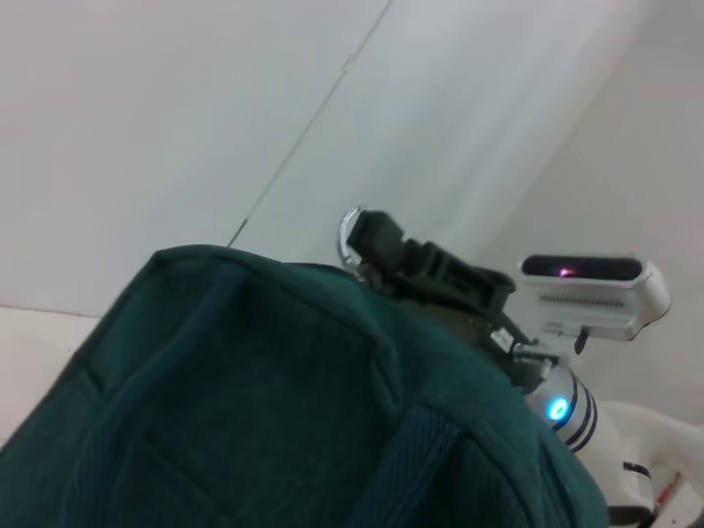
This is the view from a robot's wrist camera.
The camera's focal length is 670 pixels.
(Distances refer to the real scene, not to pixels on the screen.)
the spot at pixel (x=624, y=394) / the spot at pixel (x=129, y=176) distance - 140cm
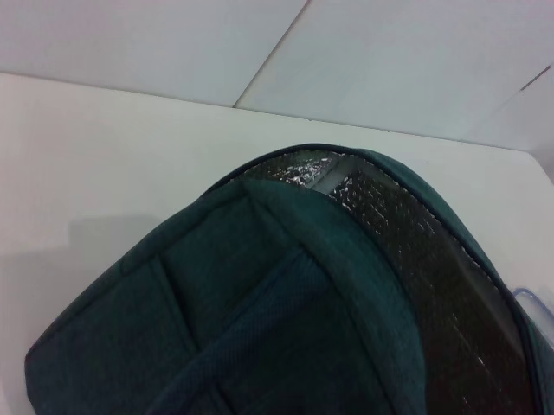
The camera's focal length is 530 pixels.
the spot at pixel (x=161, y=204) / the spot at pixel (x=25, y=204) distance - 9cm
